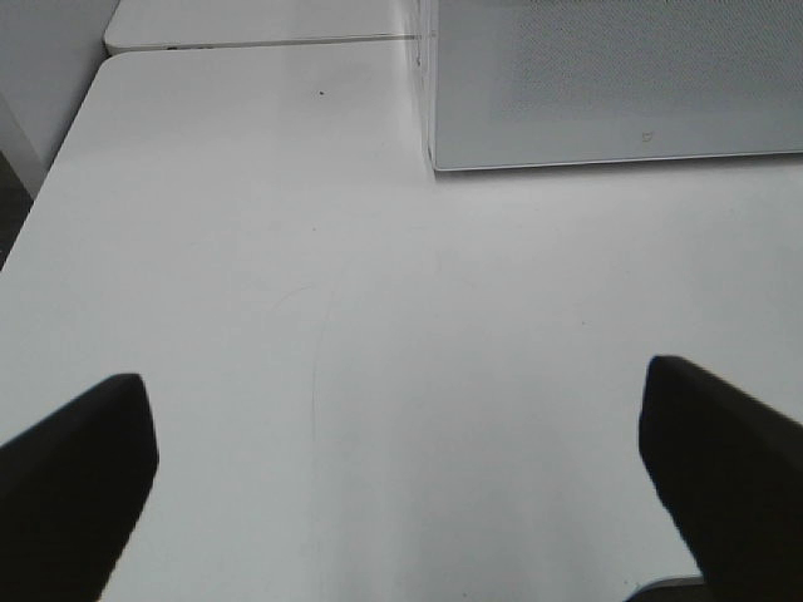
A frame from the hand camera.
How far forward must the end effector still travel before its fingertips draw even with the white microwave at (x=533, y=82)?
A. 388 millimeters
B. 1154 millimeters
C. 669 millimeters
A
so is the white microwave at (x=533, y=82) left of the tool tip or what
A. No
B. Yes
A
